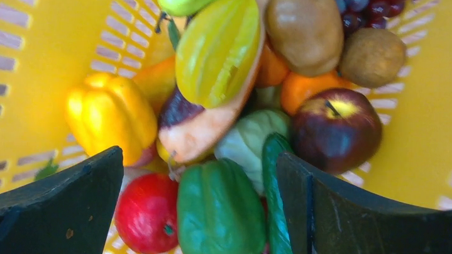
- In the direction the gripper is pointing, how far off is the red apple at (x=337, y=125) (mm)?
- 49 mm
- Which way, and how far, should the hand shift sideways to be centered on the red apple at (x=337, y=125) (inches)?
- right: 4.1 in
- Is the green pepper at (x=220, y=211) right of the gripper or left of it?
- right
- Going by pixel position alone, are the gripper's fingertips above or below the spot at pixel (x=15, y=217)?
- above
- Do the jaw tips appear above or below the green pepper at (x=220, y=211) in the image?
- above
